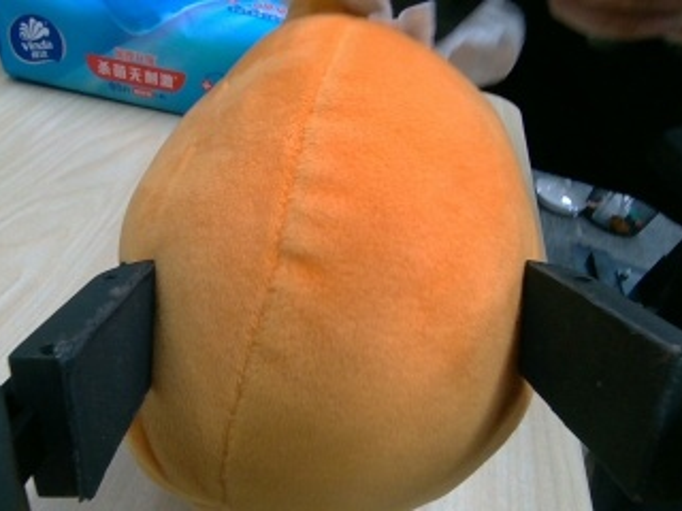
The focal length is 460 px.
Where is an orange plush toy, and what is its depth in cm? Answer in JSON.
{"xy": [331, 222], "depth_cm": 7.3}
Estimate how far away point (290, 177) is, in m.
0.075
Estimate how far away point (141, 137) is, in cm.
27.4
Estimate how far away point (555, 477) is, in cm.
15.8
